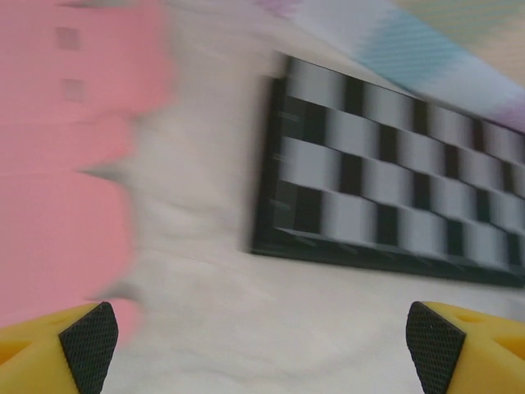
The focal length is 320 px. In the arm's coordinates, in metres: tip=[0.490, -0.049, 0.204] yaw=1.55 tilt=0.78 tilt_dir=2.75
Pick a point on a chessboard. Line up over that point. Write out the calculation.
Chessboard: at (394, 189)
Going straight down, the gripper lands at: (182, 296)
Offset right in the picture ≈ 0.183 m
Offset up in the picture ≈ 0.094 m
Picture right, in the arm's axes = (cos(yaw), sin(yaw)) = (cos(1.55), sin(1.55)) = (0.021, 1.000)
Picture up, in the arm's axes = (-sin(yaw), cos(yaw)) = (-1.000, 0.021)
Move = offset right * picture right + offset up * picture up = 0.183 * (0.021, 1.000) + 0.094 * (-1.000, 0.021) = (-0.090, 0.185) m
Goal = tip + move = (0.490, -0.049) + (-0.090, 0.185) = (0.400, 0.136) m
Distance to move = sqrt((-0.090)^2 + 0.185^2) = 0.206 m
Lined up before moving (within 0.02 m)? 0.206 >= 0.02, so no
